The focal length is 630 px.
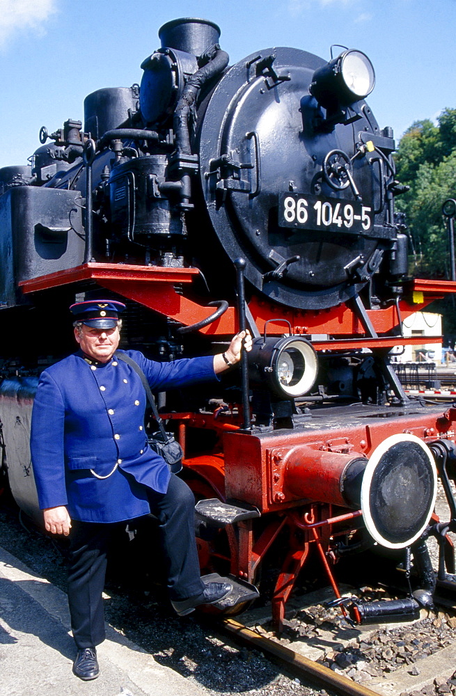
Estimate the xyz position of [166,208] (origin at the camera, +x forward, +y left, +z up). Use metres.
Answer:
(3.54, 0.35, 0.78)

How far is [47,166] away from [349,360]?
385 centimetres

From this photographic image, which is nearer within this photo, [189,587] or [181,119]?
[189,587]

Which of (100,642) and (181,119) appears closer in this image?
(100,642)

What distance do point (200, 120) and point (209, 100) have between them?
132 millimetres

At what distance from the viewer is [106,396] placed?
105 inches

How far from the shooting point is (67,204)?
4113mm

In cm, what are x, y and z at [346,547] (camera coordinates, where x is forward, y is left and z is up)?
(343, -64, -108)

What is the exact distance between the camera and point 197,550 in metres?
3.10

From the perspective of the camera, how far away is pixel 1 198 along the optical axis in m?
4.13

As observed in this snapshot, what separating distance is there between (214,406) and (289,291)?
0.85 meters

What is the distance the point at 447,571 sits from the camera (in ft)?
11.2

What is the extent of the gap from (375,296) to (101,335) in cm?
255

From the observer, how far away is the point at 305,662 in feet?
9.11

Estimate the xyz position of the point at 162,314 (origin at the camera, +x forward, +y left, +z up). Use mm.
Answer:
(3256, 337, 174)

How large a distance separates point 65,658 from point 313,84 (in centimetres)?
342

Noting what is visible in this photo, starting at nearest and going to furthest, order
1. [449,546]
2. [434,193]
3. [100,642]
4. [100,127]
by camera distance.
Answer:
[100,642] < [449,546] < [100,127] < [434,193]

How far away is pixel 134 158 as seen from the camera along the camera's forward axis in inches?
146

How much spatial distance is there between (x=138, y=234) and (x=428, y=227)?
3122cm

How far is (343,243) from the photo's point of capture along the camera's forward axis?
410cm

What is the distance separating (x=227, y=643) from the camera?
123 inches

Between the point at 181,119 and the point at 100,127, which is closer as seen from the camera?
the point at 181,119

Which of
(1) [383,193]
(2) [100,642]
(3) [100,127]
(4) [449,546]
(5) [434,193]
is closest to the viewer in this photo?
(2) [100,642]
